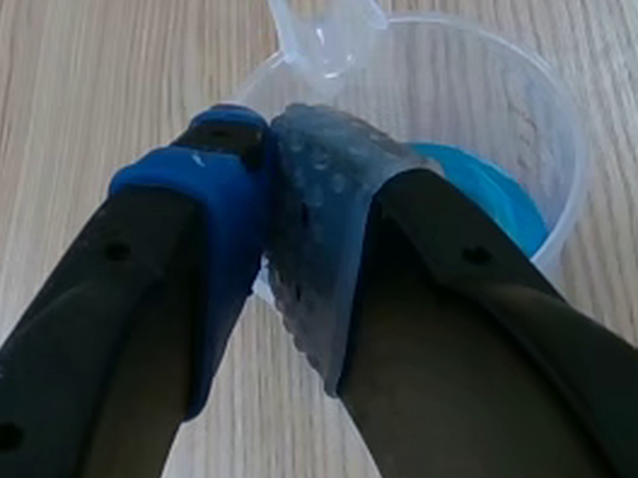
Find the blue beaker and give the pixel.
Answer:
[460,133]

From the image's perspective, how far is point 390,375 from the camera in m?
0.10

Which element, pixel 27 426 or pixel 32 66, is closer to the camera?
pixel 27 426

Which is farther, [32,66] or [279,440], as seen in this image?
[32,66]

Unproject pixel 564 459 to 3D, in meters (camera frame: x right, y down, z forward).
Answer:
(0.018, 0.016, 0.075)

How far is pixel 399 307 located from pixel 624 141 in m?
0.25

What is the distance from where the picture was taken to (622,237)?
0.31 meters

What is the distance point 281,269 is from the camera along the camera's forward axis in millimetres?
129

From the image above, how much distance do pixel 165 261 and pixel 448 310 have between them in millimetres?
26

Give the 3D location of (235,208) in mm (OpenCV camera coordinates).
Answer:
(-10, -4, 113)

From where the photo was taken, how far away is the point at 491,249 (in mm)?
95

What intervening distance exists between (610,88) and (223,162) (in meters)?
0.26

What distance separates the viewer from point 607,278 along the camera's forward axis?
12.08 inches

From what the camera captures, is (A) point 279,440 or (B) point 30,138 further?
(B) point 30,138

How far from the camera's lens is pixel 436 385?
94 mm

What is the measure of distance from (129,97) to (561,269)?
17.9 centimetres

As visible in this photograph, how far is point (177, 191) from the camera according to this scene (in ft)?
0.34

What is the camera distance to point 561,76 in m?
0.35
